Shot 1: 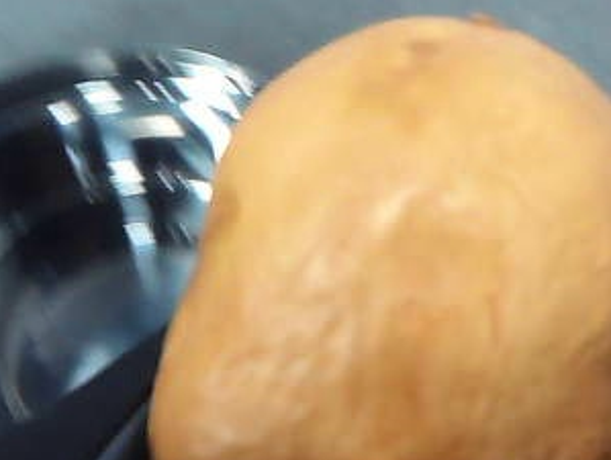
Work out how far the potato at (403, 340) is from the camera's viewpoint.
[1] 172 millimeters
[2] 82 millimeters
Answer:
2
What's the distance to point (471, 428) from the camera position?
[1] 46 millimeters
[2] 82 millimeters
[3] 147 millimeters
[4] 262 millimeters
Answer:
2
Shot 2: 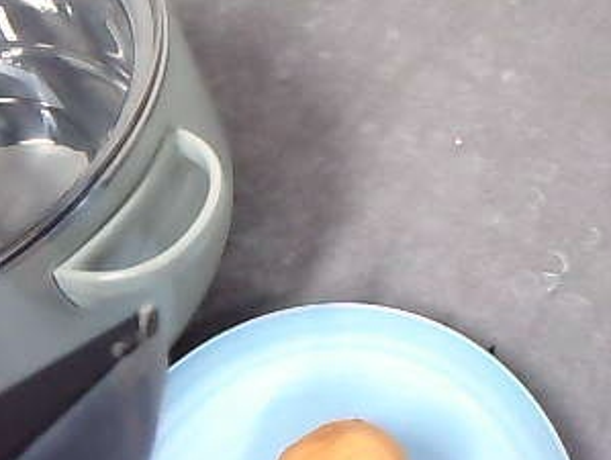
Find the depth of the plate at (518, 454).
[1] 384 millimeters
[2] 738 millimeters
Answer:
1
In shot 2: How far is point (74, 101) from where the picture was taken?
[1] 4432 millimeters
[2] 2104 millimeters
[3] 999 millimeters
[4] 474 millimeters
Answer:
4
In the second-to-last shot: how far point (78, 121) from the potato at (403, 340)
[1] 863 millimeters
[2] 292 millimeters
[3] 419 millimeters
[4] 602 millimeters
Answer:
3
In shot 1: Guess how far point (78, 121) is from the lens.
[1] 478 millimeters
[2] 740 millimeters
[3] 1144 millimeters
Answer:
1
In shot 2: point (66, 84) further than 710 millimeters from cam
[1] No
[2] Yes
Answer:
1
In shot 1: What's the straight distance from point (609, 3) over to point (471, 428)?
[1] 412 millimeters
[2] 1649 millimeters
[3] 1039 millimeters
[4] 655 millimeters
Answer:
4
